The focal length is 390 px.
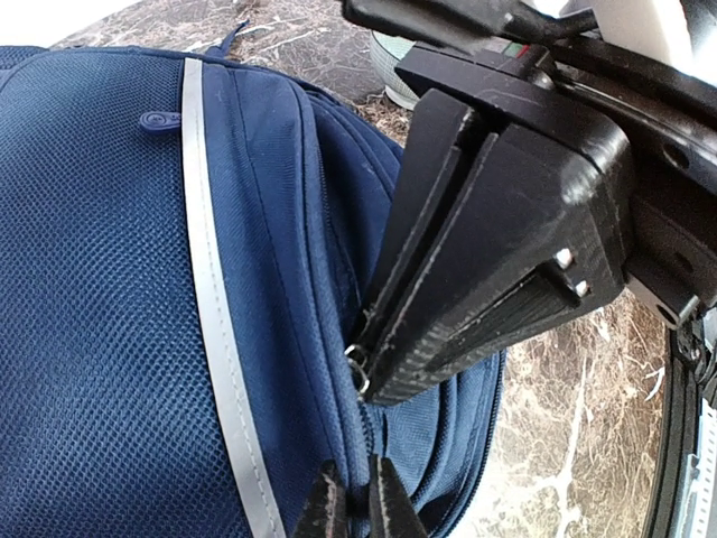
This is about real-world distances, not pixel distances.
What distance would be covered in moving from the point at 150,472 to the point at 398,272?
0.274ft

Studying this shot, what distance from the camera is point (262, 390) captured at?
0.332 ft

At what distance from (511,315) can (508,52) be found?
0.067 m

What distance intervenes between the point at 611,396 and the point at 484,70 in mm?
284

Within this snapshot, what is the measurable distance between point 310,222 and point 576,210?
0.238ft

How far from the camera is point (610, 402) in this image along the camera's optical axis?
9.53 inches

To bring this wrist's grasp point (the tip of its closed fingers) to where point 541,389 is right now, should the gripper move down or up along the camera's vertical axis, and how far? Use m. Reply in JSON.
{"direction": "down", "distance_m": 0.027}

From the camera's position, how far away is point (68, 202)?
0.103 meters

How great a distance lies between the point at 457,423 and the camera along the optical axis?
0.378 ft

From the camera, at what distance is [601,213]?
0.060 metres

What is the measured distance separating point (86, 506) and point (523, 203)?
4.96 inches

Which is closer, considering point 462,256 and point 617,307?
point 462,256

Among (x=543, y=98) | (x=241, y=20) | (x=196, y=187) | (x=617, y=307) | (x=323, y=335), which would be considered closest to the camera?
(x=543, y=98)

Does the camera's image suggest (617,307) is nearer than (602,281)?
No

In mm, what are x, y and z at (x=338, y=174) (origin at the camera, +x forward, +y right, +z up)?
(131, -3, 33)

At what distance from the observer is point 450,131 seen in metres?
0.080

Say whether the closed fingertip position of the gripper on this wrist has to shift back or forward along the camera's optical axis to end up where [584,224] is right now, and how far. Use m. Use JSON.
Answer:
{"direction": "back", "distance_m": 0.031}

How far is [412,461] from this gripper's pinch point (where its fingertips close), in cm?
2.3

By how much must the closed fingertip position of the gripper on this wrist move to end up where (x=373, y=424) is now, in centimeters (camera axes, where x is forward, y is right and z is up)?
(0.4, 0.4, 1.3)

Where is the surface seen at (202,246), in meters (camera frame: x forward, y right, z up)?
(0.113, -0.045, 0.008)

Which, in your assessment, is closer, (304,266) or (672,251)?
(672,251)

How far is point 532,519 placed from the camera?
0.185m

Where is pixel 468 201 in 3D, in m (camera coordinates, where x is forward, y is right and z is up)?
(0.074, 0.024, 0.014)

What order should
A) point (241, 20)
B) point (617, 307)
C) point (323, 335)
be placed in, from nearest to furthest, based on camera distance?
1. point (323, 335)
2. point (617, 307)
3. point (241, 20)

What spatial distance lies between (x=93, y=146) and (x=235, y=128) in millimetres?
56

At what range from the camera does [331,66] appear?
1.125 feet

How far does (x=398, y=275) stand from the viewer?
3.62 inches
